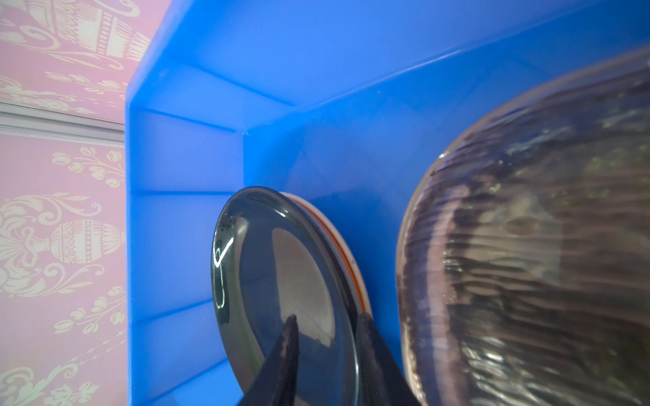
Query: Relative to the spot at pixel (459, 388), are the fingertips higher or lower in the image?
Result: The fingertips are higher in the image.
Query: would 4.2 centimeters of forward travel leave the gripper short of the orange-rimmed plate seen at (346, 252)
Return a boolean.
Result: False
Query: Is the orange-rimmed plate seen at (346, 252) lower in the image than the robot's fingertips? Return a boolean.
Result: False.
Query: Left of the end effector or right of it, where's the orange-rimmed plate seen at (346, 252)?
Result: From what I can see, right.
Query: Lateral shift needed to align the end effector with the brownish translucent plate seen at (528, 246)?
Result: 2.9 inches to the right, approximately.
